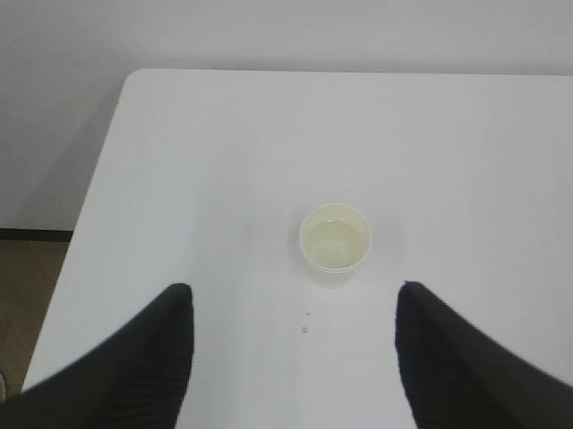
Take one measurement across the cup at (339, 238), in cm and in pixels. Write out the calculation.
Actual size ≈ 7.3 cm
Opposite edges: (299, 238), (372, 238)
Size in the image = 372 - 299 = 73 px
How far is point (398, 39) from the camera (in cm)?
62.7
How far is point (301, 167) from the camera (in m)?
0.588
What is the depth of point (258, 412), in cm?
43.8
